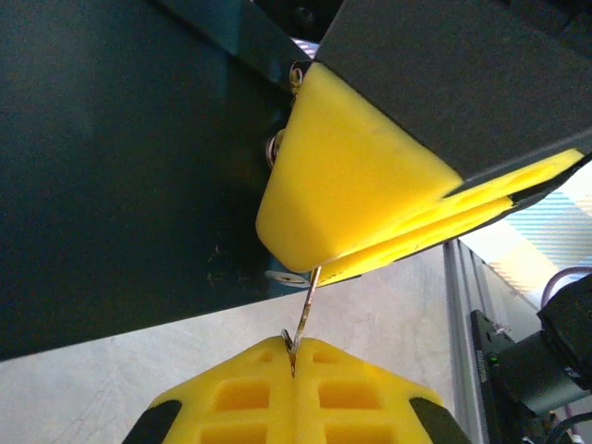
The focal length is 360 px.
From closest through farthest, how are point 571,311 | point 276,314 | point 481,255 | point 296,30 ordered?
1. point 296,30
2. point 276,314
3. point 571,311
4. point 481,255

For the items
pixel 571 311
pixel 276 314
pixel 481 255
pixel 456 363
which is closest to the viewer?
pixel 276 314

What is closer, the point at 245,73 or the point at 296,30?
the point at 245,73

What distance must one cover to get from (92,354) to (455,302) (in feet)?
1.38

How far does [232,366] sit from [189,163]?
0.141 feet

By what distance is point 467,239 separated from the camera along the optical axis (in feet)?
2.09

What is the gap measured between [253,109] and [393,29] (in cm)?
3.7

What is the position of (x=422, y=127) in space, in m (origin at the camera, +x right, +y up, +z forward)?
(0.022, 0.016, 0.061)

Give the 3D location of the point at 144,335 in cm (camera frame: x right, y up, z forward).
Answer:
(-7.4, -5.7, 18.2)

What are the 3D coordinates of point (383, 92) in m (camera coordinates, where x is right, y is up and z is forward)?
(0.016, 0.023, 0.063)

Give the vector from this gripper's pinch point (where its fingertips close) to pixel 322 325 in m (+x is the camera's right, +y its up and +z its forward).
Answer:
(0.023, -0.040, 0.176)

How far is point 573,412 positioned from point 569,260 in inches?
11.37

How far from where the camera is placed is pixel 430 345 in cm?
34.1

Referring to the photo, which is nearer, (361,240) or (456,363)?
(361,240)

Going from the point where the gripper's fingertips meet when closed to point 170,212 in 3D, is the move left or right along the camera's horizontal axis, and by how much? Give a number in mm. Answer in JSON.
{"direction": "left", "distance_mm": 24}

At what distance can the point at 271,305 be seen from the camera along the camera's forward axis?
251 millimetres

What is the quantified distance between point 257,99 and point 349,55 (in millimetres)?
29

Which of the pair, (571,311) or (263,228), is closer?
(263,228)

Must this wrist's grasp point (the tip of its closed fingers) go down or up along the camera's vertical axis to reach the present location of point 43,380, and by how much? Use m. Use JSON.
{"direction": "down", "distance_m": 0.028}

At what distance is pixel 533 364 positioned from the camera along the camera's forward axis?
0.33 m

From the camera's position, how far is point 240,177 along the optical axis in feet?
0.28

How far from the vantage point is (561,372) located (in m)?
0.31

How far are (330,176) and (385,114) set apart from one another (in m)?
0.01

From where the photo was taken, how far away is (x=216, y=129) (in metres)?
0.08

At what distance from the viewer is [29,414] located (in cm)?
13.5

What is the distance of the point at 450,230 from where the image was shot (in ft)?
0.31

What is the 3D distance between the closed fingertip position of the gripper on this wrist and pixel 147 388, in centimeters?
10.7
